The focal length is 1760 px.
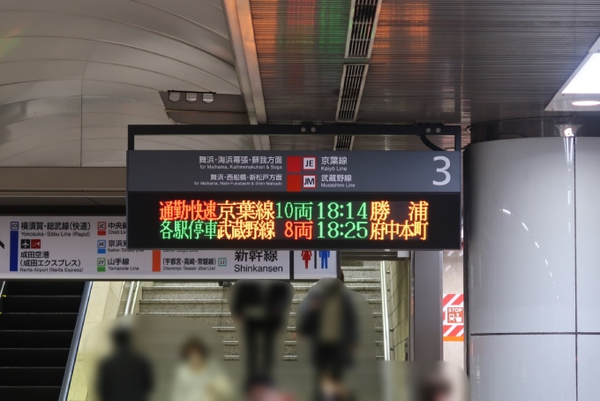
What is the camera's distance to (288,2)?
8173mm

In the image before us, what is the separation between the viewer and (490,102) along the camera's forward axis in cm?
1158

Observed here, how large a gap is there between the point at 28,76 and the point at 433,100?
373cm

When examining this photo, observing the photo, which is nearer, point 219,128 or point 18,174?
point 219,128

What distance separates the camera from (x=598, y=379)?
1129 centimetres

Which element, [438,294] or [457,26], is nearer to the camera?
[457,26]

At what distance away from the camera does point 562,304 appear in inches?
453

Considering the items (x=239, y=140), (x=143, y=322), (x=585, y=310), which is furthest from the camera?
(x=239, y=140)

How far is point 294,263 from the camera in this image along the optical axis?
17.9 metres

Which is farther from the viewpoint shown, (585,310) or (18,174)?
(18,174)

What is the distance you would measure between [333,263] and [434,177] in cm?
673

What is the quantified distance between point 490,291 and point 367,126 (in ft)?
4.57

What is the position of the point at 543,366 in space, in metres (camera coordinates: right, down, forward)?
(1.58, 1.08, 11.46)

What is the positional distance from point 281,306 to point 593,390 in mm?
5370

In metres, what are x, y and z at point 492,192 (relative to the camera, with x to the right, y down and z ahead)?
(1.32, -0.06, 12.09)

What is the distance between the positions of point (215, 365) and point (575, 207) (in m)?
6.37

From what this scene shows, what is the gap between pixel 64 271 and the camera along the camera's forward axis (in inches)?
707

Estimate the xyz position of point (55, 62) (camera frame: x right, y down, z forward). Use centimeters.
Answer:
(-184, -104, 1325)

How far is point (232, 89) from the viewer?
14.1m

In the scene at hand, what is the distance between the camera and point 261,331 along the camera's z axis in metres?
6.14

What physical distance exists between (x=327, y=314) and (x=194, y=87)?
814 centimetres

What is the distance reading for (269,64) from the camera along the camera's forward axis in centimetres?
1003

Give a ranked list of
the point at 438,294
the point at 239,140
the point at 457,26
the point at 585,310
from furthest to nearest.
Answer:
the point at 438,294, the point at 239,140, the point at 585,310, the point at 457,26
